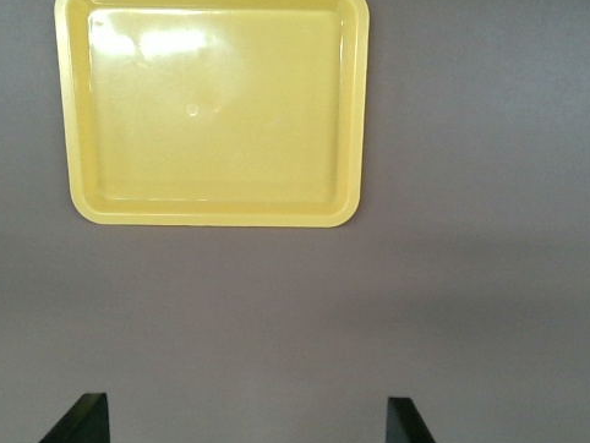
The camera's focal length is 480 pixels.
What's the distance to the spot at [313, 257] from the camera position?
59.3cm.
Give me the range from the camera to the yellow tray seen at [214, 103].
55.1cm.
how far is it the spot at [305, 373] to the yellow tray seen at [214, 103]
36.4cm.
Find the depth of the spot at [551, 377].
63.5cm.
